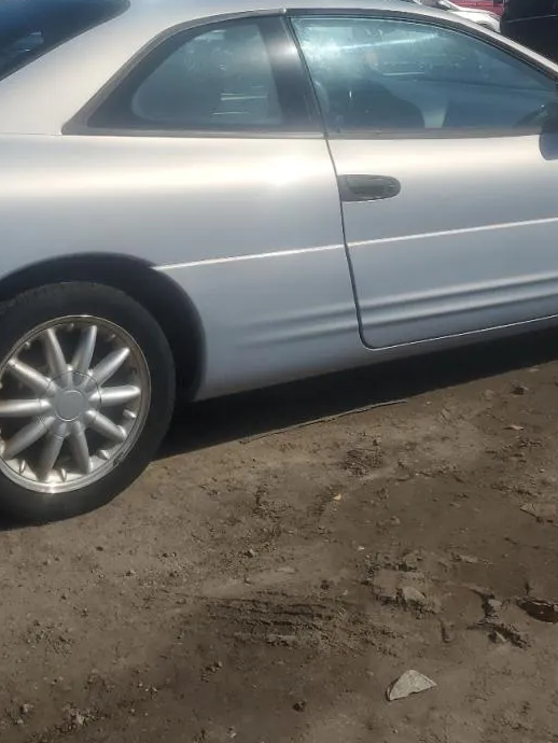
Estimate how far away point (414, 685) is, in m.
2.912
